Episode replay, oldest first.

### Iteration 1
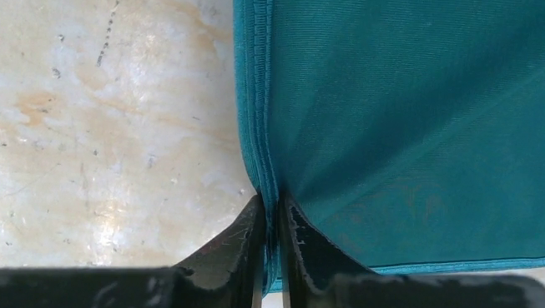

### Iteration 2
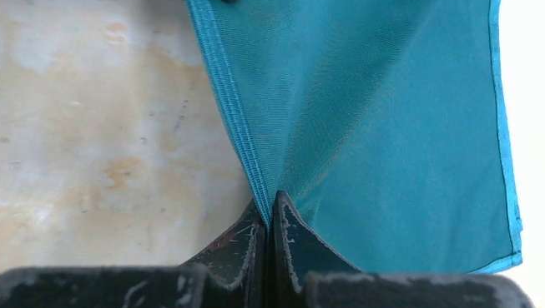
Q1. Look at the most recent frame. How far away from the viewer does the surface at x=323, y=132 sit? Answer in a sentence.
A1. The camera is 18.2 cm from the surface at x=323, y=132.

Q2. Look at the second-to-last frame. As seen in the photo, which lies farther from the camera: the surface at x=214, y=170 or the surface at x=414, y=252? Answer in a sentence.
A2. The surface at x=414, y=252 is further.

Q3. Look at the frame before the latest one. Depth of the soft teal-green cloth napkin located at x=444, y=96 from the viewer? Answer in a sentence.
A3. The camera is 12.9 cm from the soft teal-green cloth napkin located at x=444, y=96.

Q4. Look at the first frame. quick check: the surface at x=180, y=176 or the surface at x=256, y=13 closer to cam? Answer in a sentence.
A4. The surface at x=256, y=13 is closest.

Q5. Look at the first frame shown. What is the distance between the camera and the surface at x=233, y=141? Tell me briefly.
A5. About 13.4 cm.

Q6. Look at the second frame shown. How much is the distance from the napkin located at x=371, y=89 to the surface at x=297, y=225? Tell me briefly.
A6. 11.6 cm

